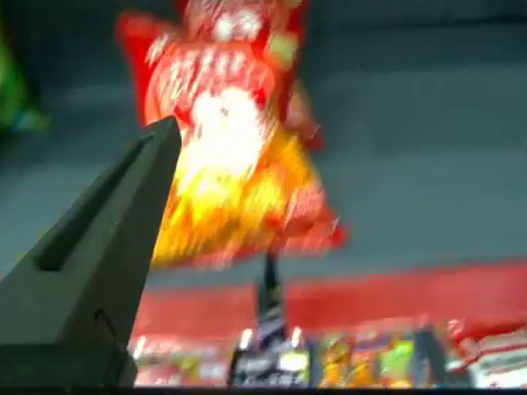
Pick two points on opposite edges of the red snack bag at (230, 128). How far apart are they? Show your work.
Real span ~ 15.3 cm
Edges: (217, 43), (249, 252)
Span in pixels = sqrt((249 - 217)**2 + (252 - 43)**2) = 211 px
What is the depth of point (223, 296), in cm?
30.3
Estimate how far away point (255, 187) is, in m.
0.297
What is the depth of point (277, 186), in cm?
30.5
